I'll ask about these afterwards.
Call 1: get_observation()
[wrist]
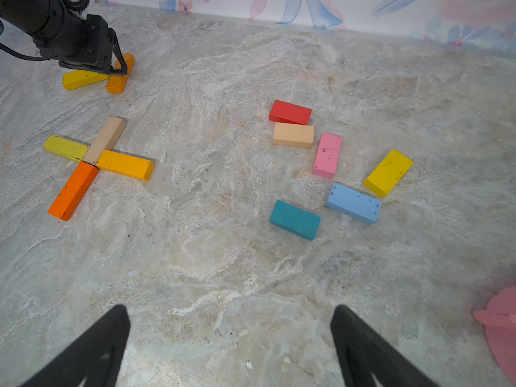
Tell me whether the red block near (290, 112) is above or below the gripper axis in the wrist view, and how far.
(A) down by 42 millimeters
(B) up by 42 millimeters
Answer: B
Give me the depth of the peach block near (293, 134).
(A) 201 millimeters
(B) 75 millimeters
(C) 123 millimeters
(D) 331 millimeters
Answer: D
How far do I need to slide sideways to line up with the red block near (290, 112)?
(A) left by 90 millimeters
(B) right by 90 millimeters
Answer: B
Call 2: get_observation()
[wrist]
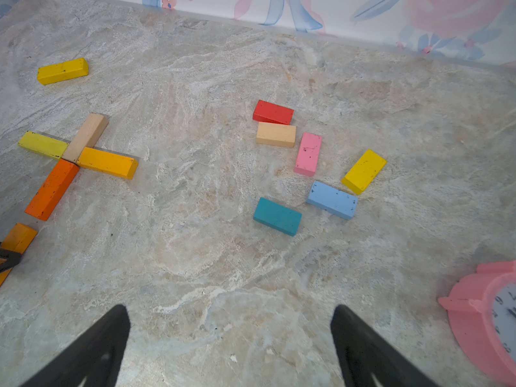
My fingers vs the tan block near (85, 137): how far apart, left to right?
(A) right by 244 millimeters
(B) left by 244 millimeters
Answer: B
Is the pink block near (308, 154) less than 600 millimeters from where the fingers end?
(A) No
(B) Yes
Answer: B
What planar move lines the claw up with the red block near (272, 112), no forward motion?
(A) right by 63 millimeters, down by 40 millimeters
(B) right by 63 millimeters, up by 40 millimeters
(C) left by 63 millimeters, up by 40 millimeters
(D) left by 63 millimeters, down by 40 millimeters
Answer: B
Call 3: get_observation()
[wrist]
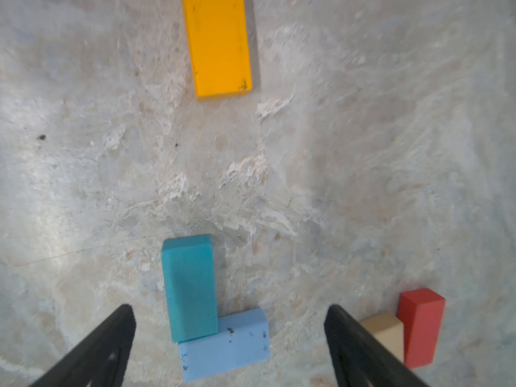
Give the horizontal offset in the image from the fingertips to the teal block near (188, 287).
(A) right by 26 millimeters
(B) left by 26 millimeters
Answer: B
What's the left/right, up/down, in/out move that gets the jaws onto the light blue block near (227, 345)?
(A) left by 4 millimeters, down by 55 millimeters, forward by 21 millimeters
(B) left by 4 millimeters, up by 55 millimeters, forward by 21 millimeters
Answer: A
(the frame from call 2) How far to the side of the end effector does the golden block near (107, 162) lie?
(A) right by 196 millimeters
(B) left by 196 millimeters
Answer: B
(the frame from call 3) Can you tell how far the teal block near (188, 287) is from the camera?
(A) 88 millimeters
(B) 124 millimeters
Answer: B
